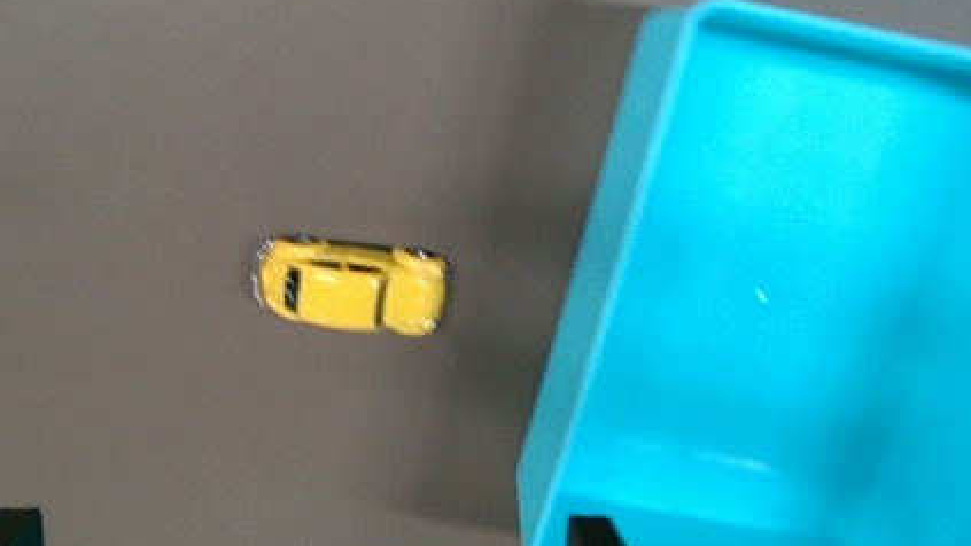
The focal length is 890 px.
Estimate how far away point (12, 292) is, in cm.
53.3
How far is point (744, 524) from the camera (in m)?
0.56
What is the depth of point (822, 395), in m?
0.54
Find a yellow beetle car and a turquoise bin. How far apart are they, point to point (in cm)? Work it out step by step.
Yellow beetle car: at (333, 285), depth ≈ 49.0 cm
Turquoise bin: at (822, 361), depth ≈ 53.2 cm
Difference in the image plane ≈ 29.7 cm
Depth difference = 53.2 − 49.0 = 4.2 cm
Total distance = √(difference in the image plane² + depth difference²) = √(29.7² + 4.2²) = 30.0 cm
